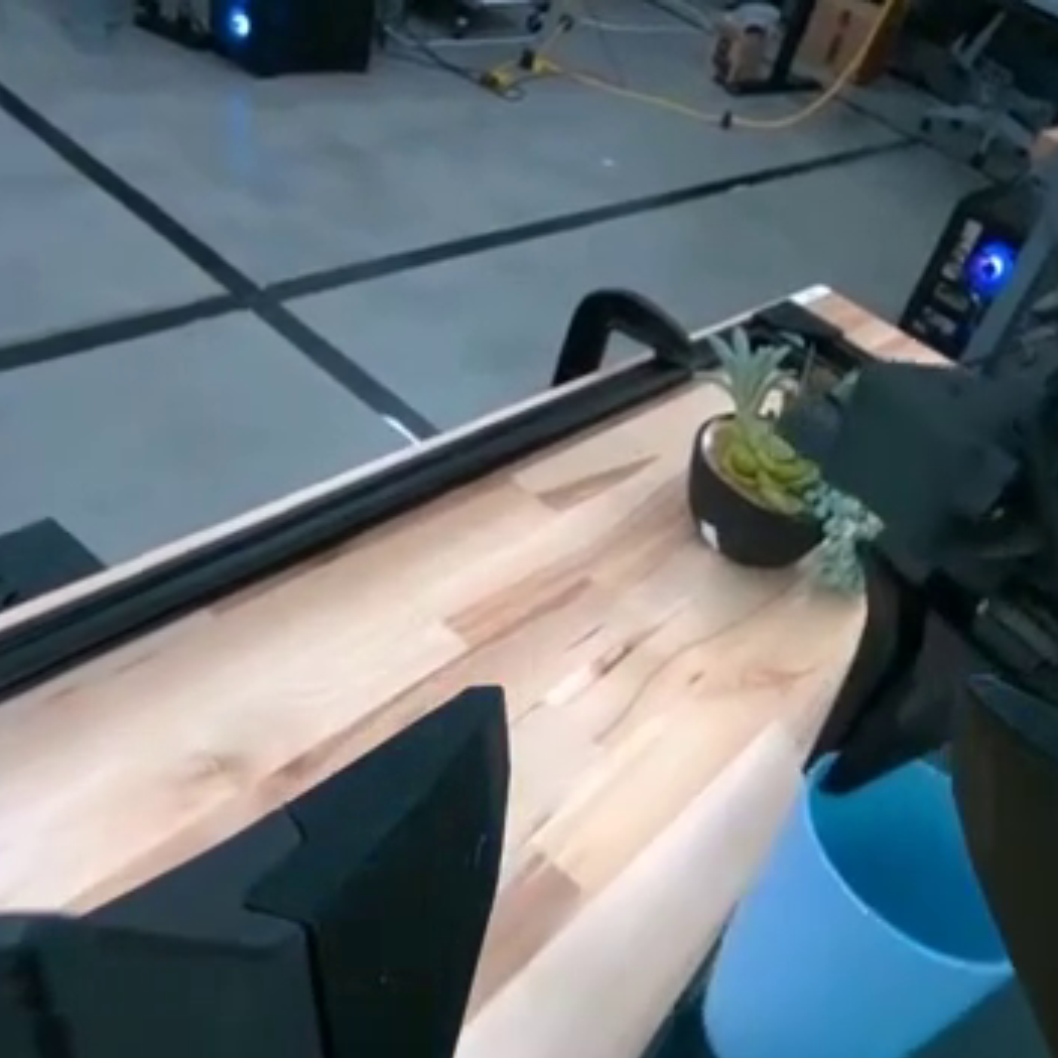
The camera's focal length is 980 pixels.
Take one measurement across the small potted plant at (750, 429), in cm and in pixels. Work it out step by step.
True size ~ 14.8 cm
Edge pixels: (744, 333), (759, 565)
Size in pixels = sqrt((759 - 744)**2 + (565 - 333)**2) = 232 px
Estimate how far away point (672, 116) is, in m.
3.884
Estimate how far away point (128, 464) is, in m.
1.716
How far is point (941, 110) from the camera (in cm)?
448.6
